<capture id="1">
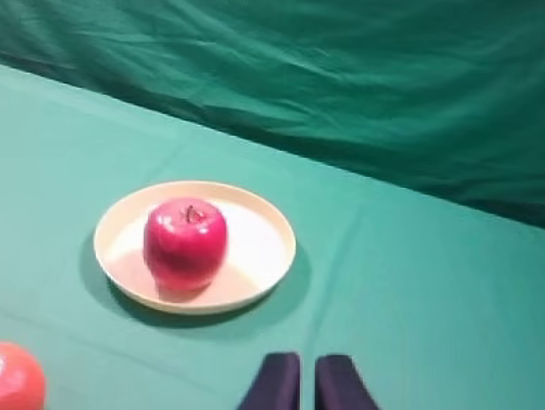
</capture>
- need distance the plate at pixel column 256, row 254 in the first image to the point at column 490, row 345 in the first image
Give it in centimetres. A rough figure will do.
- roughly 19 centimetres
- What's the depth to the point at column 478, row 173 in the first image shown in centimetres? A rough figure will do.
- Approximately 73 centimetres.
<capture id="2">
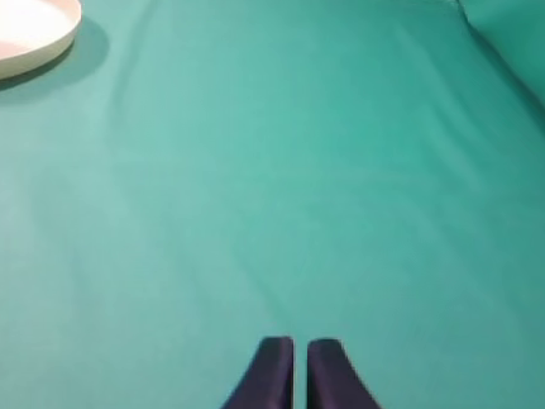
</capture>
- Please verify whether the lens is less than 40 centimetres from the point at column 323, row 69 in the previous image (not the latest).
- No.
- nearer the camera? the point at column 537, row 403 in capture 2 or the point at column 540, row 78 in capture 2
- Looks like the point at column 537, row 403 in capture 2.
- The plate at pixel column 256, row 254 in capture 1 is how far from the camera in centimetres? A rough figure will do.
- Around 65 centimetres.
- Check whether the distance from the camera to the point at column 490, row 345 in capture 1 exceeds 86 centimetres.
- No.
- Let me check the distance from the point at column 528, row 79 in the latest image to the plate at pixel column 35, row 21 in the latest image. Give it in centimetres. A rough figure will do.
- It's about 34 centimetres.
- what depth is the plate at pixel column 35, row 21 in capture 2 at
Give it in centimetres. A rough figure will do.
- Looks like 54 centimetres.
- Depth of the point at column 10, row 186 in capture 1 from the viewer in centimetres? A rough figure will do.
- Roughly 68 centimetres from the viewpoint.
